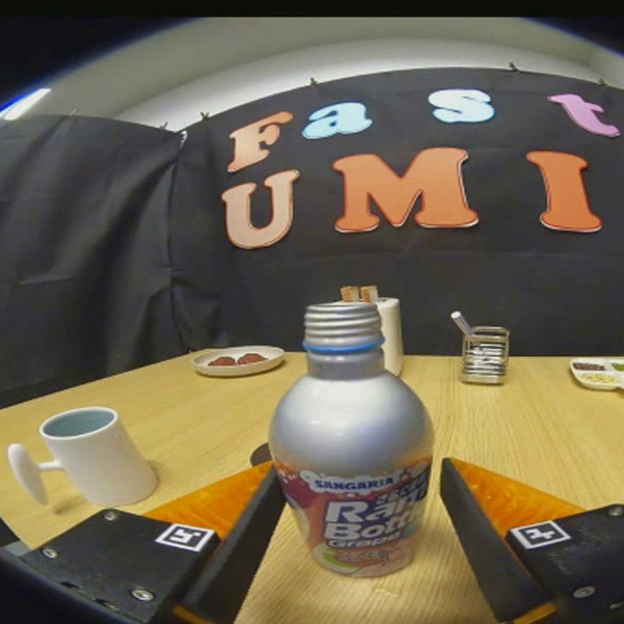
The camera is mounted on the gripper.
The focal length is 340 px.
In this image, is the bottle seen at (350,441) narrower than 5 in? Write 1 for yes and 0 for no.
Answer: 1
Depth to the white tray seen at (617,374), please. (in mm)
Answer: ~496 mm
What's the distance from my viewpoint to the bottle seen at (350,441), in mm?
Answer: ~117 mm
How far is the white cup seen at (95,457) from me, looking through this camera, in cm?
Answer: ~21.0 cm
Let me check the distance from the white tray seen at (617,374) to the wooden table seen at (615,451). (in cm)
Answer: ~31.2 cm
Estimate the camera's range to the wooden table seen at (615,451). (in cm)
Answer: ~27.4 cm
